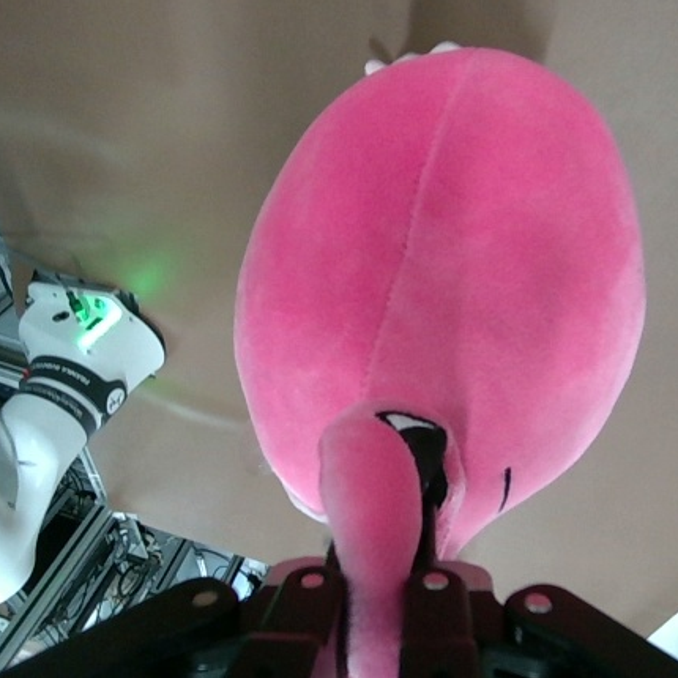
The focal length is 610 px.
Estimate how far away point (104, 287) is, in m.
0.856
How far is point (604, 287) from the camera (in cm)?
18.7
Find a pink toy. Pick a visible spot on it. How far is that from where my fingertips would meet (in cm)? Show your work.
Where the fingertips would meet: at (388, 562), depth ≈ 16.4 cm
Pink toy: at (454, 278), depth ≈ 18.0 cm
Ahead = object depth − fingertip depth = 18.0 − 16.4 = 1.6 cm
Right of the fingertips ≈ 1.8 cm
Down from the fingertips ≈ -7.8 cm
Total distance = √(ahead² + right² + down²) = √(1.6² + 1.8² + (-7.8)²) = 8.2 cm
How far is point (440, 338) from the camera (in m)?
0.175
